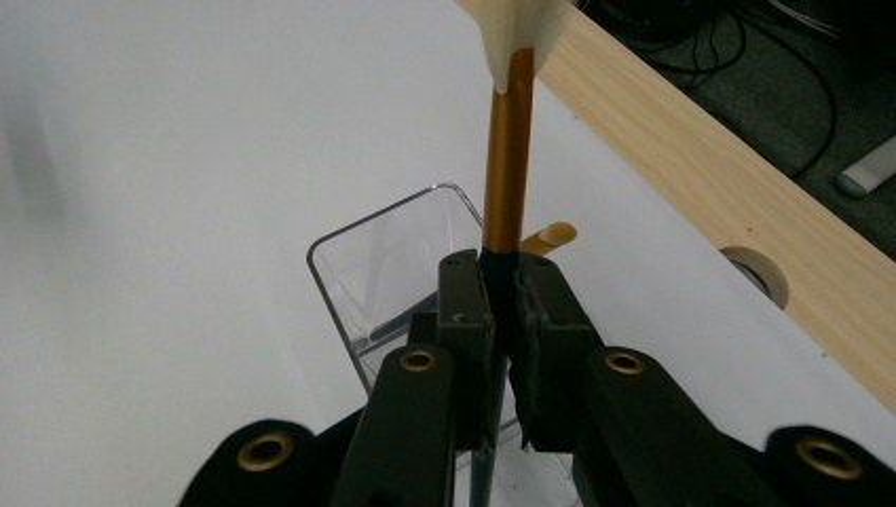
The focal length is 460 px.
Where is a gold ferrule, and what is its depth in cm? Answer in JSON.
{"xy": [512, 104], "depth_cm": 8.3}
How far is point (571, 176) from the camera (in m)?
0.297
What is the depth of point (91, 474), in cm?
22.7
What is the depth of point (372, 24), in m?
0.372
